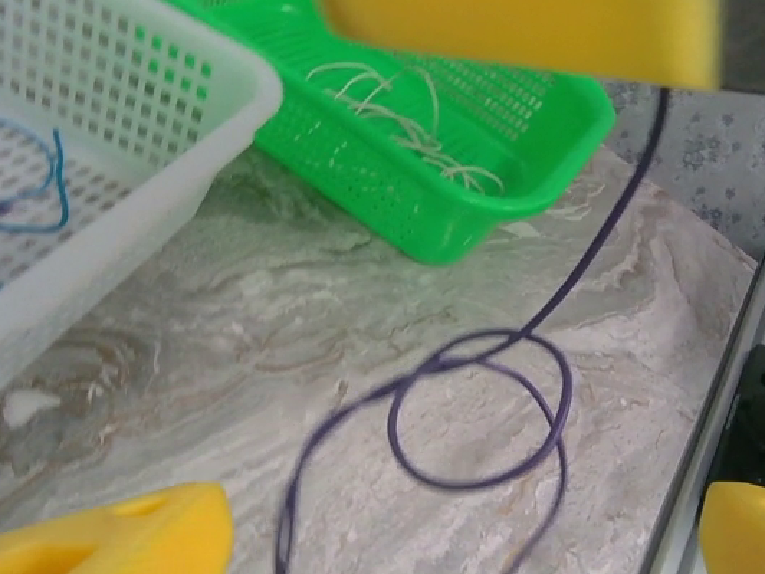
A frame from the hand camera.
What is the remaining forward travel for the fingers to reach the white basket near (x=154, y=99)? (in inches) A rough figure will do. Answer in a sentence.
Depth-wise, along the approach, the white basket near (x=154, y=99) lies in front of the fingers by 11 in.
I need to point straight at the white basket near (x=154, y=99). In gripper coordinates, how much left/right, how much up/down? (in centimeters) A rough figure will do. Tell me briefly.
It's 18 cm to the left and 4 cm up.
